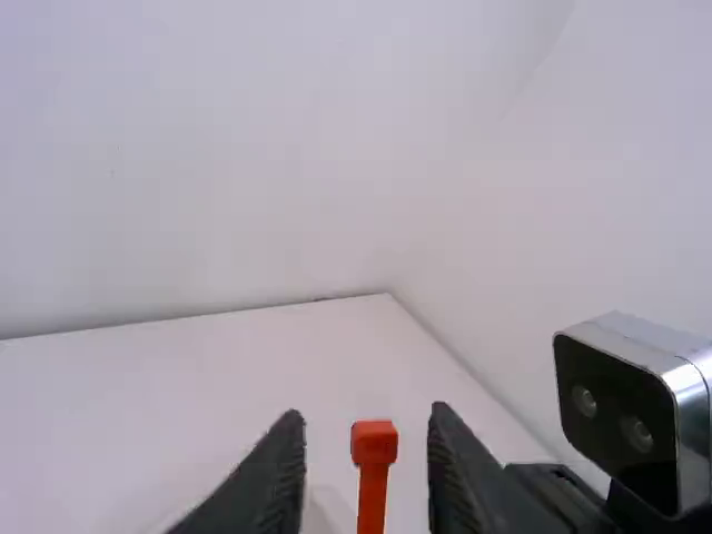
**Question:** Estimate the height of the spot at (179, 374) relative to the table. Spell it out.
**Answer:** Zero centimetres.

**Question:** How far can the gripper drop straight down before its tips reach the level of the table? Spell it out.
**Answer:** Thirty-five centimetres.

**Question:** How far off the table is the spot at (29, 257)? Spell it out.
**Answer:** Nine centimetres.

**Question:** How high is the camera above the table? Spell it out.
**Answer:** Forty-two centimetres.

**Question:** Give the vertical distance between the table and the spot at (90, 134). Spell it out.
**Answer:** Twenty-three centimetres.

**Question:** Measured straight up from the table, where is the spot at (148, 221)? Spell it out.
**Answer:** Fourteen centimetres.

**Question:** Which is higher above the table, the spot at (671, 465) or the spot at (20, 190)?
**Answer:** The spot at (671, 465).

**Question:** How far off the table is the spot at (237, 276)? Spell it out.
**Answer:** Six centimetres.

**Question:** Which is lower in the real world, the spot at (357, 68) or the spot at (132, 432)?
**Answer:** The spot at (132, 432).

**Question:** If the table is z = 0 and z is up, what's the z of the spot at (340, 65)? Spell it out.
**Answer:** Thirty-nine centimetres.

